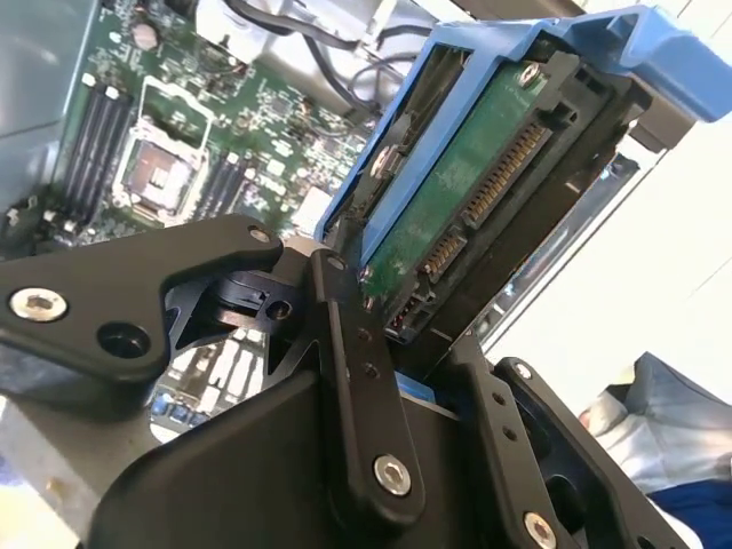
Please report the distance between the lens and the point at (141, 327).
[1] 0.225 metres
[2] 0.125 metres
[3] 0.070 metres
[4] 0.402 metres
[3] 0.070 metres
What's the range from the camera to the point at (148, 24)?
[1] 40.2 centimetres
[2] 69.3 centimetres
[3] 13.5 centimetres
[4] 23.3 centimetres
[1] 40.2 centimetres
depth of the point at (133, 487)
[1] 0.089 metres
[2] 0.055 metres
[2] 0.055 metres
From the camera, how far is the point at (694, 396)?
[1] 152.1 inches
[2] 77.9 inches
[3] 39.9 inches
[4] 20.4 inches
[3] 39.9 inches
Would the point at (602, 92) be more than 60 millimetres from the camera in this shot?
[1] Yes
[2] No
[1] Yes
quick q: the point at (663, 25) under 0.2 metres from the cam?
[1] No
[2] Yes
[2] Yes
